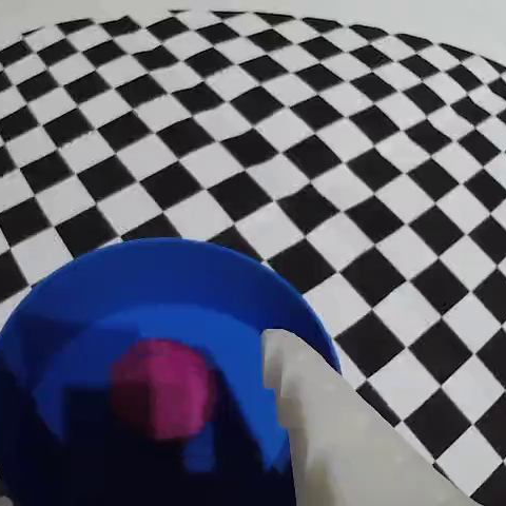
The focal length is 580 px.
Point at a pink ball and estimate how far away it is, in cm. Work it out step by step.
Pixel: (163, 394)
Opposite edges: (112, 389), (215, 389)
Apparent size = 215 - 112 = 103 px
Physical size ≈ 3.5 cm
Depth = focal length × physical size / apparent size = 580 × 3.5 / 103 = 19.7 cm
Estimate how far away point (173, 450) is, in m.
0.181
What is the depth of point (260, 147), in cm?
25.7
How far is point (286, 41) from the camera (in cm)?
30.6
